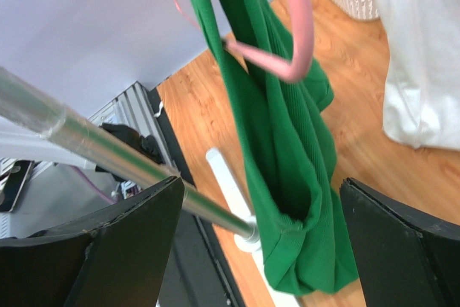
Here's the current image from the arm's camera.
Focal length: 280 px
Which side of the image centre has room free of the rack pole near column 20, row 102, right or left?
Right.

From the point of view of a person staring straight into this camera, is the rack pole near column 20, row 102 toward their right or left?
Right.

